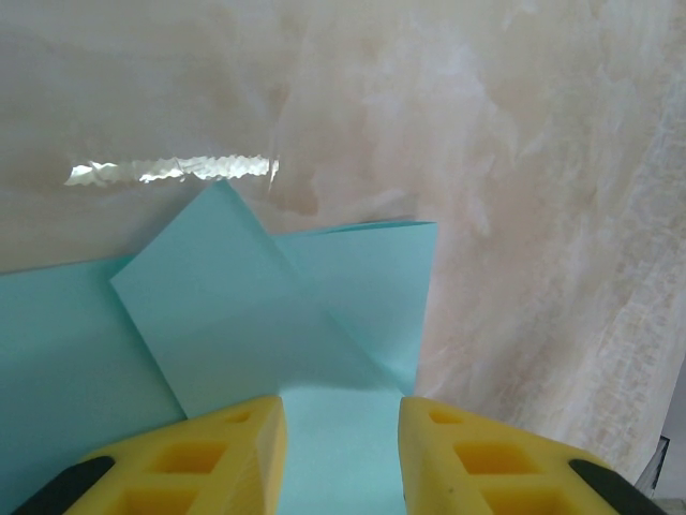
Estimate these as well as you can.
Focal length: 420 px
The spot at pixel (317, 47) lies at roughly 3 in from the camera.
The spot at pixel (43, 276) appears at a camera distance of 2 in.
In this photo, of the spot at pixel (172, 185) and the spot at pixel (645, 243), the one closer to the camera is the spot at pixel (172, 185).
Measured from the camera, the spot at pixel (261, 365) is 3 in away.
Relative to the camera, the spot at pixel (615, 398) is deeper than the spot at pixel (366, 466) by 8 in.
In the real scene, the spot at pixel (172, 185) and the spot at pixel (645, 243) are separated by 11 in, point to point.
